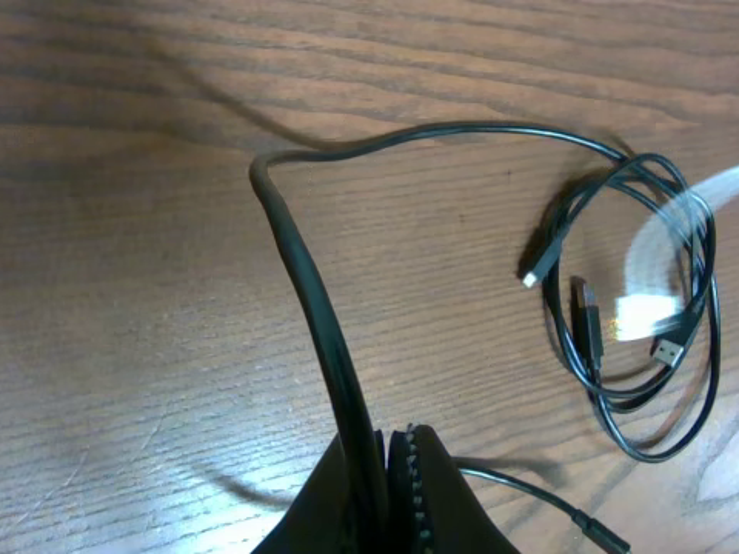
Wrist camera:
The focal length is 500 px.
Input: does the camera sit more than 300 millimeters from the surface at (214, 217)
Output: Nope.
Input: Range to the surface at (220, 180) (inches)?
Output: 7.9 inches.
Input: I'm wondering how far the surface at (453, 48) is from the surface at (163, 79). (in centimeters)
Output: 13.6 centimeters.
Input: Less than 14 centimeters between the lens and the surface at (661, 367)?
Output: Nope.
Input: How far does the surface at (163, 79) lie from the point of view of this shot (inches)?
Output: 7.7 inches.
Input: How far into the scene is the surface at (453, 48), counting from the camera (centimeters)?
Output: 24.6 centimeters.
